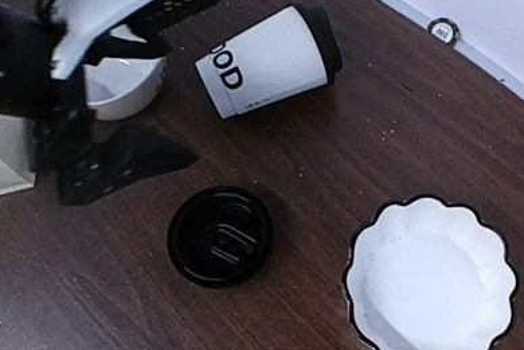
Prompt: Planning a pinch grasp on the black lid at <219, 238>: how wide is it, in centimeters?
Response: 8.7 cm

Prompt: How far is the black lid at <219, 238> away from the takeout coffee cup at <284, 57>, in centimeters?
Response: 16.5 cm

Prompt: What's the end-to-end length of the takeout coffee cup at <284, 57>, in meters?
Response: 0.122 m

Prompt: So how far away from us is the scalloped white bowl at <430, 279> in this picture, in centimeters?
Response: 35.7 cm

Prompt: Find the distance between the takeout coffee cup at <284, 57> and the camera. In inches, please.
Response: 14.8 in

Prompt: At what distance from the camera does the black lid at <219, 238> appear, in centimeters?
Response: 38.6 cm

